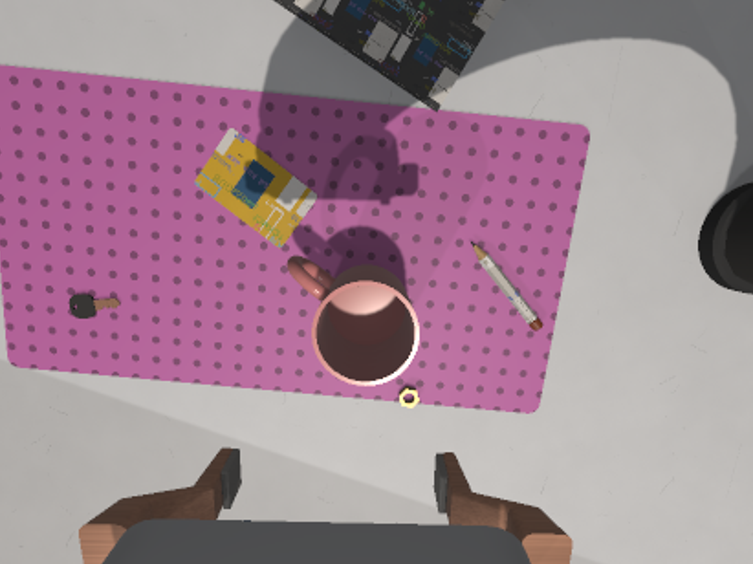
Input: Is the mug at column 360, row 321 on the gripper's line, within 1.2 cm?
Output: no
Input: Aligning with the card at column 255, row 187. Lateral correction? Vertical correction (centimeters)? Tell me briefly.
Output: The offset is 8.4 cm left and 8.4 cm up.
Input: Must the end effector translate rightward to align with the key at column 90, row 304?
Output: no
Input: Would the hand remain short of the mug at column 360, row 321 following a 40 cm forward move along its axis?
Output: no
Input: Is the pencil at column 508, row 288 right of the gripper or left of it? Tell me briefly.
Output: I'm going with right.
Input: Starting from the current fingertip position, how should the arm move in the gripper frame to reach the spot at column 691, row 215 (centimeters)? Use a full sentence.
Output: Move the gripper 27.2 cm right, 6.3 cm up and 28.6 cm forward.
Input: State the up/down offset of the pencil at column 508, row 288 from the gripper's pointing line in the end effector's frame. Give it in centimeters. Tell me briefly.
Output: Approximately 0.4 cm up.
